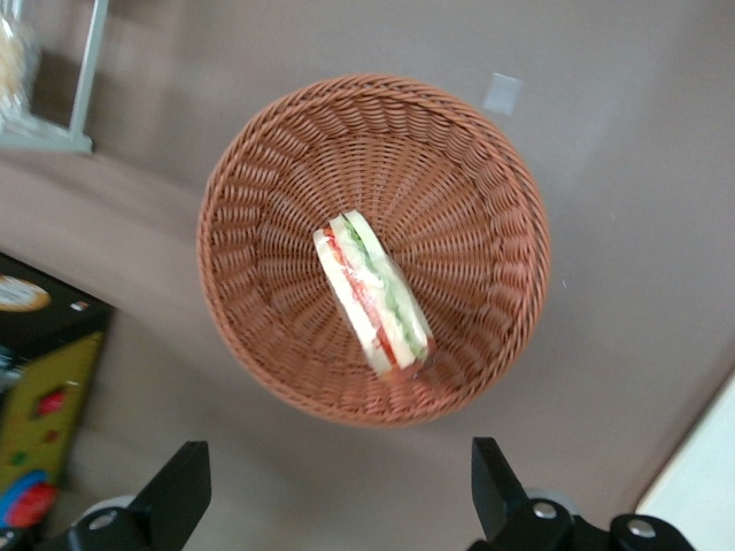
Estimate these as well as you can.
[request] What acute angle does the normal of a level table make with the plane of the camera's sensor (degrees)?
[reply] 76
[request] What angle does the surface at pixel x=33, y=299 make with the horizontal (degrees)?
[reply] 89
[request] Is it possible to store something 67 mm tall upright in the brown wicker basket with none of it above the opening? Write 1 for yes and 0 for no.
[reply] 0
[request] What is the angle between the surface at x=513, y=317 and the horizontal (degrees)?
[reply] 63
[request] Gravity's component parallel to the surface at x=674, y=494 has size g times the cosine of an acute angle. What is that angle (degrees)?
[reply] 87
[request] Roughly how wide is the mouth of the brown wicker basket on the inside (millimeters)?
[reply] 274
